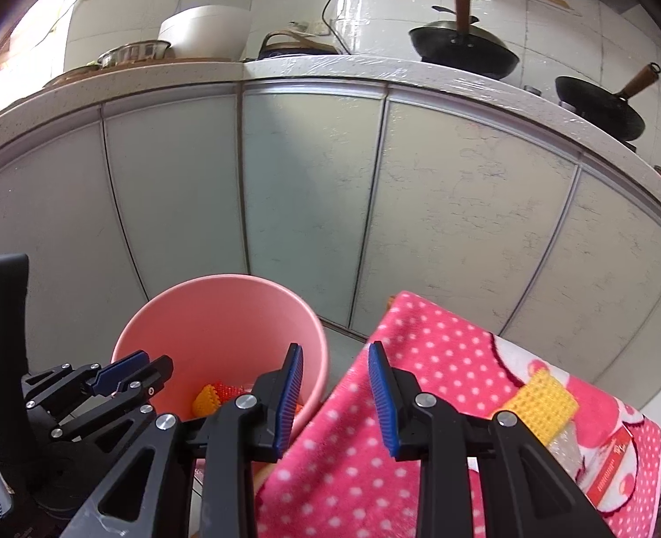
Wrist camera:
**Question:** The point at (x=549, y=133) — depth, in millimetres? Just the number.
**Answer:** 319

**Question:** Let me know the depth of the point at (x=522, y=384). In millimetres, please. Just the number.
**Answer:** 202

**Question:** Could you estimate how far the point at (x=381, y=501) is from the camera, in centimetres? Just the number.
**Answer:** 13.5

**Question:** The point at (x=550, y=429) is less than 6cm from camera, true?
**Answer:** nope

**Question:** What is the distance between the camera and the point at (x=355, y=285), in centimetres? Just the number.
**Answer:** 71.2

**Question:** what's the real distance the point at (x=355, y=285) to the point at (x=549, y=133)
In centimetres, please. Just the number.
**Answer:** 58.4

